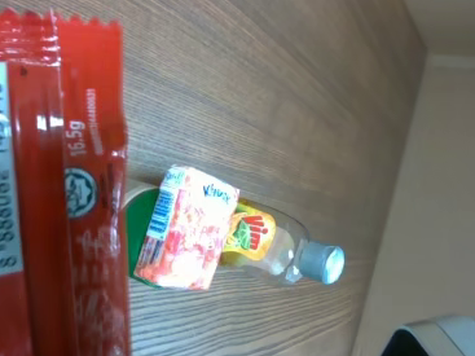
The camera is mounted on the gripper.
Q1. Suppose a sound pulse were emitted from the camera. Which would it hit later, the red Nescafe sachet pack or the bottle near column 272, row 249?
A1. The bottle.

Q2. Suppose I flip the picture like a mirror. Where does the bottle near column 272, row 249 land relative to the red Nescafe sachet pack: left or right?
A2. Left.

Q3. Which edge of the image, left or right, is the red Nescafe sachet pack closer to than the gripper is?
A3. Left.

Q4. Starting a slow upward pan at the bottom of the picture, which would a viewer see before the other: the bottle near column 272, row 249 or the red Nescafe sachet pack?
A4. The bottle.

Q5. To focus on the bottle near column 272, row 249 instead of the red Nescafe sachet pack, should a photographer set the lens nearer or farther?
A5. Farther.

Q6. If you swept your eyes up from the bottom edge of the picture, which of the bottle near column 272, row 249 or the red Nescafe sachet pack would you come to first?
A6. The bottle.

